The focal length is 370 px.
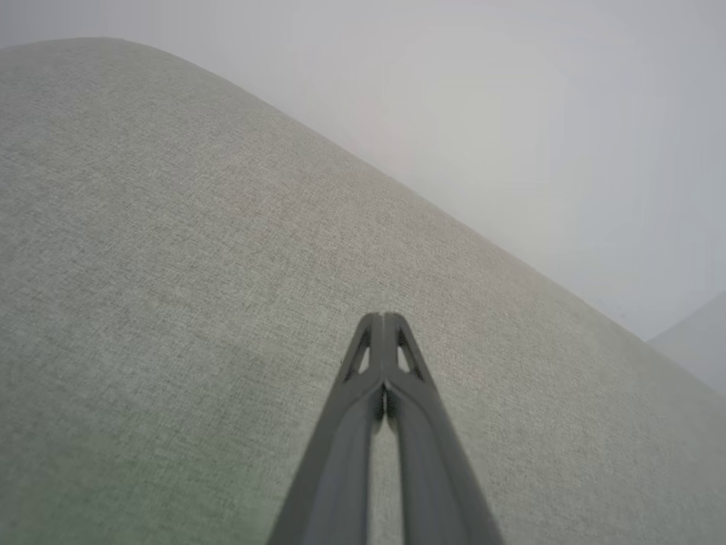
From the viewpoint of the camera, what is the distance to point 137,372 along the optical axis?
158 mm

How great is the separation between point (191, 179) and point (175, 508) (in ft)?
0.62

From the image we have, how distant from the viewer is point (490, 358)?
0.24 m

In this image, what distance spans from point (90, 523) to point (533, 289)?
33.7 cm

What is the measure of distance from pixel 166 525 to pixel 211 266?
11.8cm

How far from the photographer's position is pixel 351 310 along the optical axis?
223mm

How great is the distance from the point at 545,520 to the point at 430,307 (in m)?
0.14

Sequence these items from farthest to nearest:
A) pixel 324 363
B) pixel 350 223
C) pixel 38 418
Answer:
pixel 350 223 > pixel 324 363 > pixel 38 418

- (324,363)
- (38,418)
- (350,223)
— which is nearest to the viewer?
(38,418)

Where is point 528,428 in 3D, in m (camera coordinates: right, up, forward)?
(0.101, -0.095, 0.218)

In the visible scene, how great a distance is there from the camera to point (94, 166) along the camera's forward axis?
8.77 inches

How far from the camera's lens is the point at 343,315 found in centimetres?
21.8

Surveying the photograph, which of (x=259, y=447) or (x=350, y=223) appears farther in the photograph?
(x=350, y=223)

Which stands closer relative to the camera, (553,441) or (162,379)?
(162,379)

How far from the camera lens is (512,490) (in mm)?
189

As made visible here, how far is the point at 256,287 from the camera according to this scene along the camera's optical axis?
207 mm

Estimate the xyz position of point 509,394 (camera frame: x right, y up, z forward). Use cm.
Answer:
(9.3, -7.8, 22.9)

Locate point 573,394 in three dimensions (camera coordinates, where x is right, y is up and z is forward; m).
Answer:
(0.150, -0.088, 0.254)

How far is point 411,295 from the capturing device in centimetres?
25.5

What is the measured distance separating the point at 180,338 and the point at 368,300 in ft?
0.35

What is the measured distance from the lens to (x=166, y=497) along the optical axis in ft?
0.45

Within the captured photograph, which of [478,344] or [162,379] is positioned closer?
[162,379]

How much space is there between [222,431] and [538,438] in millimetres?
177
